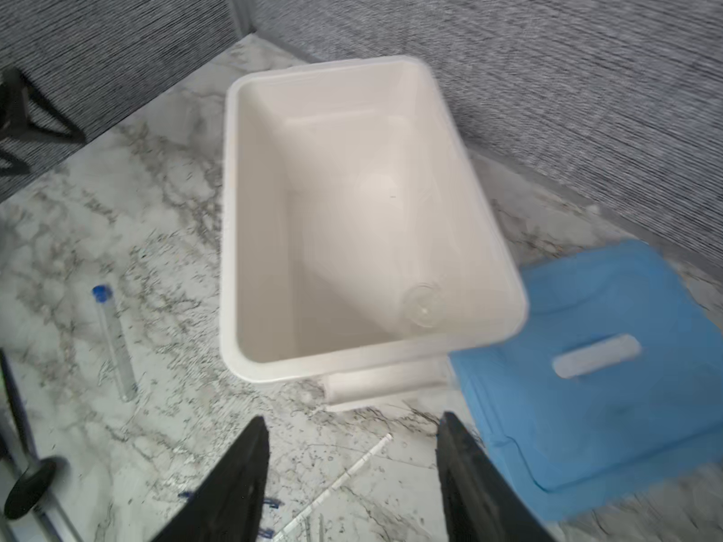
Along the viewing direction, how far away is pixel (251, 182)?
0.318 metres
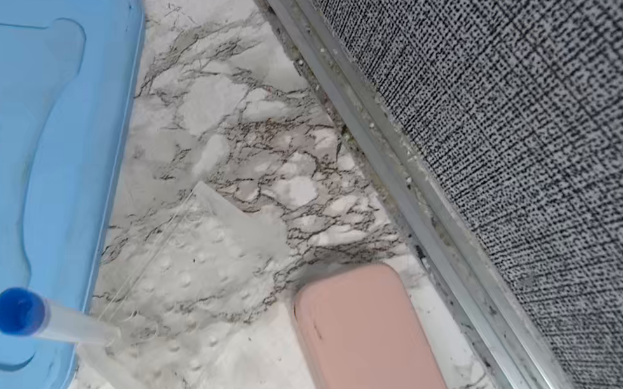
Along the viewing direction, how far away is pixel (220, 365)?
0.279 metres
